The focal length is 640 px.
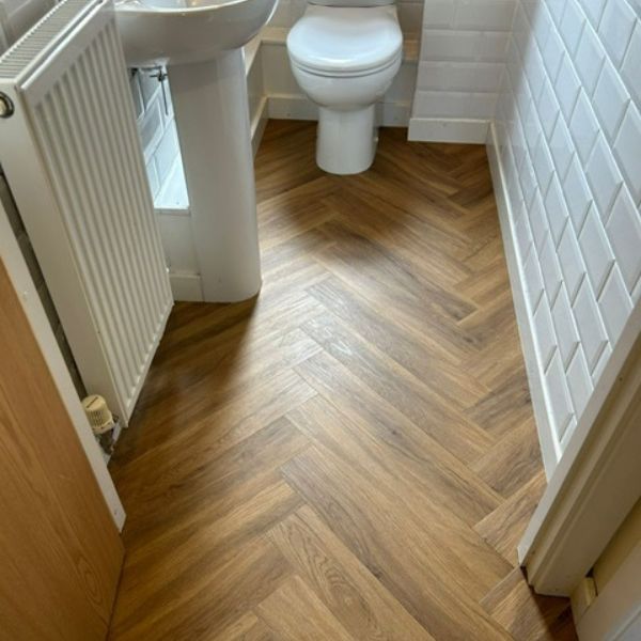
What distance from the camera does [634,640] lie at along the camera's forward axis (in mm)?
1009

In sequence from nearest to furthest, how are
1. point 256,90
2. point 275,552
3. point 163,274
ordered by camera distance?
1. point 275,552
2. point 163,274
3. point 256,90

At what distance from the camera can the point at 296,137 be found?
2.61 metres

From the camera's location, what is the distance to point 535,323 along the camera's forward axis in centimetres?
168

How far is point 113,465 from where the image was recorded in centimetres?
150

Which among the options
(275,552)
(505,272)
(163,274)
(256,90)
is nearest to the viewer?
(275,552)

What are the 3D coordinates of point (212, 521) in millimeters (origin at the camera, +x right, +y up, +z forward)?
(-234, -434, 1387)

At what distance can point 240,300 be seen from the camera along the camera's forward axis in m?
1.91

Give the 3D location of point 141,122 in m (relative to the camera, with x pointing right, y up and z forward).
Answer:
(-0.46, 0.51, 1.65)

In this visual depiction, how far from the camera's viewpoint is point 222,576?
1.30 meters

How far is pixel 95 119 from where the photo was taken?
3.76ft

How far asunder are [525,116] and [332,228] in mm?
691

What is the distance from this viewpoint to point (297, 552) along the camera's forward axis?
4.38 ft

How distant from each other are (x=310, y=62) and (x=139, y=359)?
1137 millimetres

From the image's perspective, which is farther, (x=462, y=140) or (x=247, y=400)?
(x=462, y=140)

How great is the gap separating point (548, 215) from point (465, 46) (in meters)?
0.97

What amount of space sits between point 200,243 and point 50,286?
658 millimetres

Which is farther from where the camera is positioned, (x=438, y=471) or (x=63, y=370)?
(x=438, y=471)

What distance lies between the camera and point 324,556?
1.33 meters

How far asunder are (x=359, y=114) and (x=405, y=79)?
1.30 feet

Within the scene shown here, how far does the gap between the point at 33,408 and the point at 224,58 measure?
0.92 metres

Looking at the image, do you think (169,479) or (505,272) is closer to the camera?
(169,479)

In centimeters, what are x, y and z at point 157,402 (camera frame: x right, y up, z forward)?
(-41, -21, 164)
